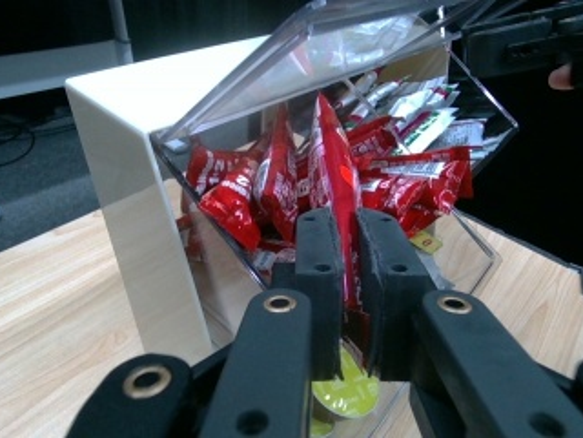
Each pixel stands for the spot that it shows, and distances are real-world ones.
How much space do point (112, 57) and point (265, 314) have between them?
2.01 metres

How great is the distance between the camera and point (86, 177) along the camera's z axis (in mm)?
1609

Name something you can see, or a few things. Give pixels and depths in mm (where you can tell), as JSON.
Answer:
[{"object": "raised clear lid", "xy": [319, 50]}, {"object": "yellow capsule", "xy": [343, 398], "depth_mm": 241}]

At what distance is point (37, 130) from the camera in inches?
72.68

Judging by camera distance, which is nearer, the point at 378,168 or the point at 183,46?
the point at 378,168

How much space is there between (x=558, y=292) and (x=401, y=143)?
336 mm

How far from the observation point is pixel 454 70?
311 mm

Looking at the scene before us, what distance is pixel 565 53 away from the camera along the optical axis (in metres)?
0.20

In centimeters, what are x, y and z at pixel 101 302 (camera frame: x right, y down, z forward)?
(-18.4, 8.0, 38.8)

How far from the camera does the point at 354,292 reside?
0.09m

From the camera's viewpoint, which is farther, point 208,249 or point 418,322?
point 208,249

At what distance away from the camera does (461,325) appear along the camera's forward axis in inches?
2.44

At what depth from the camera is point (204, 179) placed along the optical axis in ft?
0.58

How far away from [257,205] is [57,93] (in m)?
2.21

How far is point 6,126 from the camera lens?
1846mm

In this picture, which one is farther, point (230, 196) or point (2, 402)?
point (2, 402)

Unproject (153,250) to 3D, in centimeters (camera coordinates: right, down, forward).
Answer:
(-6.6, 1.5, 19.2)

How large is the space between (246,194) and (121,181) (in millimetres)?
61
